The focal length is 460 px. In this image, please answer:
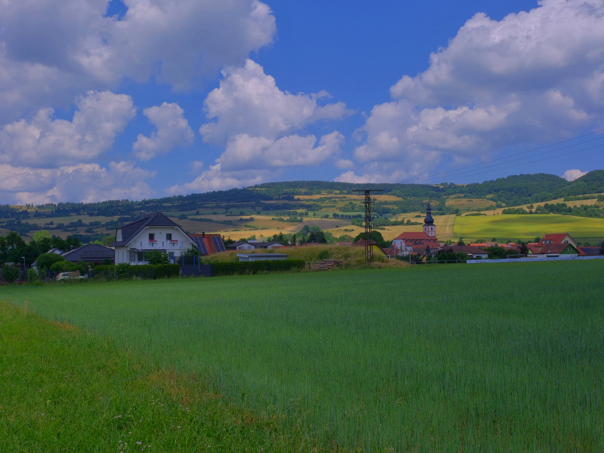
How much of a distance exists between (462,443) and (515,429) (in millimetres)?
633

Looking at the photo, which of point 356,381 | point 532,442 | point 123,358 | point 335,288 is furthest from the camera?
point 335,288

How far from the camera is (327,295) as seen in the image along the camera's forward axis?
1991 cm

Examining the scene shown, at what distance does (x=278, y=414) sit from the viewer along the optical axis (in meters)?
4.88

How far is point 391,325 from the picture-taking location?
1089cm

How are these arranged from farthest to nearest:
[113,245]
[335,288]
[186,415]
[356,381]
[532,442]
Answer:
[113,245] > [335,288] > [356,381] > [186,415] > [532,442]

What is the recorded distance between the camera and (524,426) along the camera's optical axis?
4532 mm

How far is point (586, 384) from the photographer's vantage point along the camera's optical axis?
5.71 metres

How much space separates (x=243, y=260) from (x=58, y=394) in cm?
4583

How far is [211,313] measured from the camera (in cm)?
1432

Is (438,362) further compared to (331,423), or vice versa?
(438,362)

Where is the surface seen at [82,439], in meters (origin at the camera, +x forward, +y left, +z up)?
(4.41, 2.13, -2.07)

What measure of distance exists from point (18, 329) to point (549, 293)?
656 inches

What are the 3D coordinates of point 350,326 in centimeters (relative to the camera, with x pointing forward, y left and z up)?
(1089, -116, -239)

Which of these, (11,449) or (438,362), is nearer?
(11,449)

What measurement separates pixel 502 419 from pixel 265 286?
23645mm

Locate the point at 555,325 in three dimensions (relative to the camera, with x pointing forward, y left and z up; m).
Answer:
(10.07, -5.54, -2.17)

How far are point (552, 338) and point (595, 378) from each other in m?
2.87

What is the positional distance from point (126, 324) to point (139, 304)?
20.7 feet

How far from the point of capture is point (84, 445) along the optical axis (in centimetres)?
434

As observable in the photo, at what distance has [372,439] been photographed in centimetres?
425

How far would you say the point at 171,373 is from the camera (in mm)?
6549

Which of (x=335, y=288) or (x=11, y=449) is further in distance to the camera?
(x=335, y=288)
